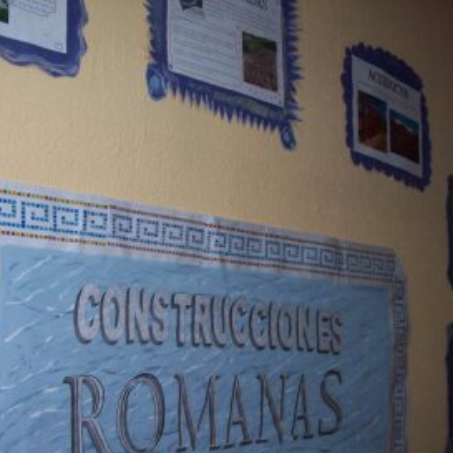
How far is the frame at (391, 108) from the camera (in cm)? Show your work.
Endpoints: (380, 48), (390, 176)
Physical span: about 28.7 cm
Apparent span = sqrt((390 - 380)^2 + (176 - 48)^2) = 128 px
Focal length: about 770 px
Depth = focal length * physical span / apparent span = 770 * 28.7 / 128 = 172.6 cm
